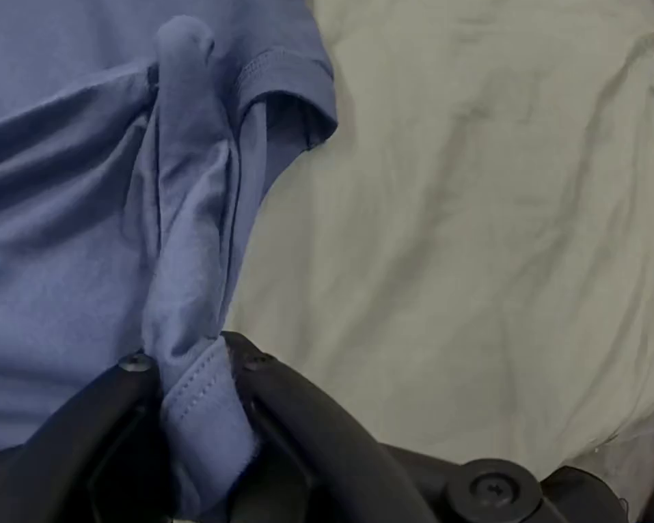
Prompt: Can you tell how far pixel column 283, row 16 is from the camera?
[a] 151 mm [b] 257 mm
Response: [a]

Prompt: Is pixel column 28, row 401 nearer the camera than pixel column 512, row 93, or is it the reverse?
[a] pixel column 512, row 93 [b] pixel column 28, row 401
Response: [b]

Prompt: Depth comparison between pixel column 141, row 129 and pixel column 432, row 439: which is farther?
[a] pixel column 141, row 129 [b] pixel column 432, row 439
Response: [b]

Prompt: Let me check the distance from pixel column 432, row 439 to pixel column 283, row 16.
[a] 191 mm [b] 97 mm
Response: [a]

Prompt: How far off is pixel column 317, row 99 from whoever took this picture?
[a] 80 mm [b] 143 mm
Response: [b]

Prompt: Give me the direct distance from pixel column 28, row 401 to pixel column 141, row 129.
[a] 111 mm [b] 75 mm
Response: [a]

